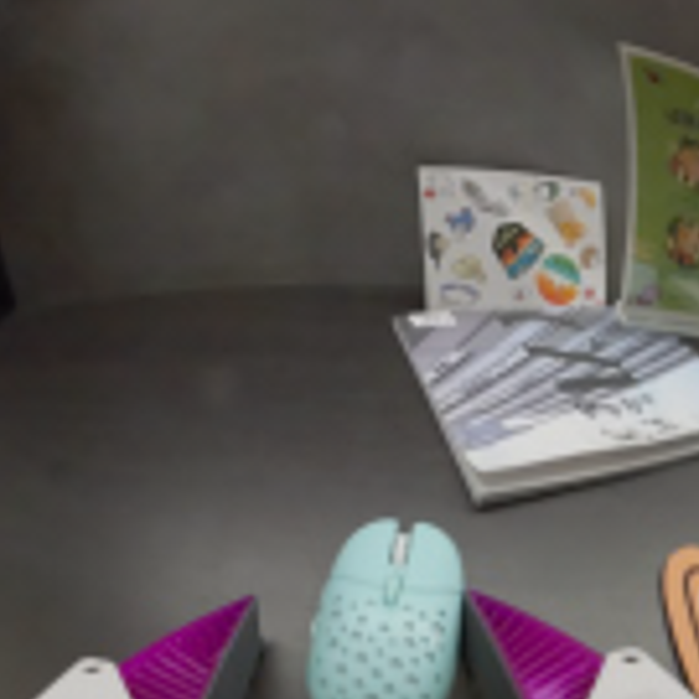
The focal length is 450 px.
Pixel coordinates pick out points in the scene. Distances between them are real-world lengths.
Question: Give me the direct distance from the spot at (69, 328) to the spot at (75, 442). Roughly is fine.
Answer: 297mm

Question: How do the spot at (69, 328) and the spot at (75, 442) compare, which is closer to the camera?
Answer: the spot at (75, 442)

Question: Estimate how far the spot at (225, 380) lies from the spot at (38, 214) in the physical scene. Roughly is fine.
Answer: 490mm

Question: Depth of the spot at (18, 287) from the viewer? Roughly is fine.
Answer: 632mm

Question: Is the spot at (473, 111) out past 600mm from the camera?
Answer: no

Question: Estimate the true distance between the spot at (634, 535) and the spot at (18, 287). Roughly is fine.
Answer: 887mm

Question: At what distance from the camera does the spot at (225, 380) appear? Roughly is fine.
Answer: 378mm

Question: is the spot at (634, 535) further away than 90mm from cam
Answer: yes

